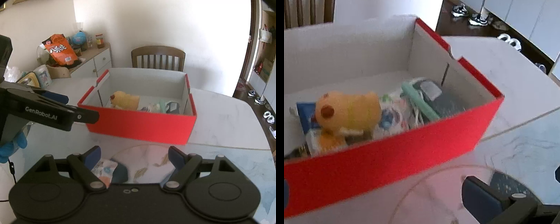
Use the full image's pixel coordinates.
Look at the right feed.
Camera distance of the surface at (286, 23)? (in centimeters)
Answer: approx. 95.4 centimeters
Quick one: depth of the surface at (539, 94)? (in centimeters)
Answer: approx. 56.2 centimeters
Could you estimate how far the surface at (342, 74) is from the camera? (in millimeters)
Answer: approx. 422 millimeters
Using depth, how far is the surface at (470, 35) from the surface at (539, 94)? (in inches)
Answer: approx. 81.6 inches
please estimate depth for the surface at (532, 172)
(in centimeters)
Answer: approx. 39.4 centimeters
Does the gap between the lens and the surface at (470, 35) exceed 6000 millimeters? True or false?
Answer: false
